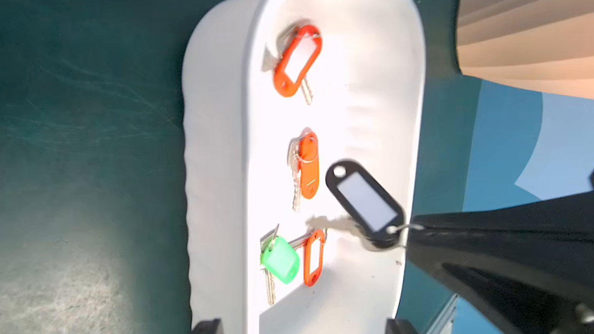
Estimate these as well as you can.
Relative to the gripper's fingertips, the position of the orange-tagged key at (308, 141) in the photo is higher.
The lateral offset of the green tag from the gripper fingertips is 1.9 cm left.
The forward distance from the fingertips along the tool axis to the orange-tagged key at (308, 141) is 14.3 cm.
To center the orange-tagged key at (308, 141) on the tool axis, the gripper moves 0.2 cm right and 2.9 cm down.
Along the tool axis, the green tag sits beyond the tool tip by 10.6 cm.
